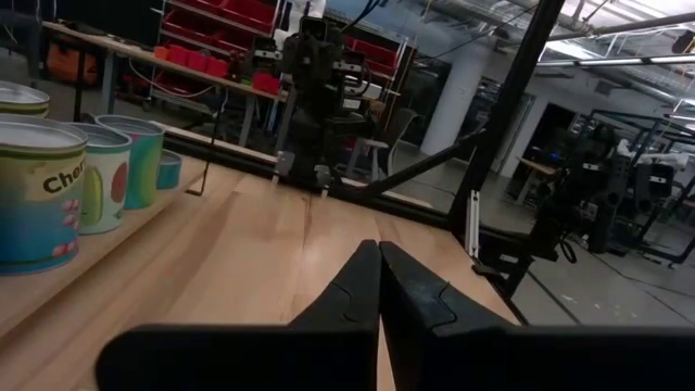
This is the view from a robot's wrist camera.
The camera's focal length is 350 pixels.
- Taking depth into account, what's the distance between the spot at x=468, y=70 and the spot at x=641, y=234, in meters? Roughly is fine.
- 3.12 meters
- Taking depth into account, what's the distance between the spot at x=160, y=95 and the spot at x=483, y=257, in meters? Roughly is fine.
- 3.51 meters
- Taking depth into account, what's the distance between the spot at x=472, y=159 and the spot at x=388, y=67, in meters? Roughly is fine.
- 3.53 meters
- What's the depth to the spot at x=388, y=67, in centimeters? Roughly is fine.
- Approximately 402 centimeters.
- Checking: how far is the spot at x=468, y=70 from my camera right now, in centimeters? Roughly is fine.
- It's roughly 499 centimeters from the lens.
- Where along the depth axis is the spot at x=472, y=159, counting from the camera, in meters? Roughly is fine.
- Maybe 0.79 meters.
